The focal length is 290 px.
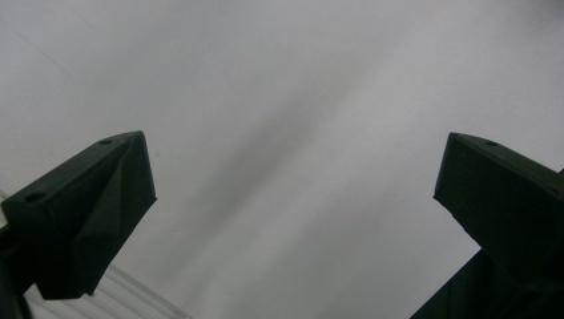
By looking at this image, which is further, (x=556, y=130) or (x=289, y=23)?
(x=556, y=130)

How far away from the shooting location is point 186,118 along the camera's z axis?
0.570 ft

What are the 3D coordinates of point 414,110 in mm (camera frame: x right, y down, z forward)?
(85, -31, 185)

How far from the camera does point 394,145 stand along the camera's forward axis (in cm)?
18.8

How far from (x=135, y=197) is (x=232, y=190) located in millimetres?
103

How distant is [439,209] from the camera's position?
198 millimetres

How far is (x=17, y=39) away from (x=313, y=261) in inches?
8.60

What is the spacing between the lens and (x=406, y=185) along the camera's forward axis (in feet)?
0.63

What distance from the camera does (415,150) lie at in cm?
19.0

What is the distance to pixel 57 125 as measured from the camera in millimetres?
168

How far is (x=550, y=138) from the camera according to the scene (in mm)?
196

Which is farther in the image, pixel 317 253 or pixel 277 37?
pixel 317 253

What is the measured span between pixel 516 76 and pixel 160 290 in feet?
0.90

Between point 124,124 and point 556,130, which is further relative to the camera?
point 556,130

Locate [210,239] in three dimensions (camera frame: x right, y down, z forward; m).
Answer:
(-0.046, 0.052, 0.188)

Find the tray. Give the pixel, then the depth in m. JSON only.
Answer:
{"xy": [133, 295], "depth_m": 0.189}

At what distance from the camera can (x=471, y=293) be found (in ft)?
0.69

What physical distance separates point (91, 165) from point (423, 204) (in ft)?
0.64
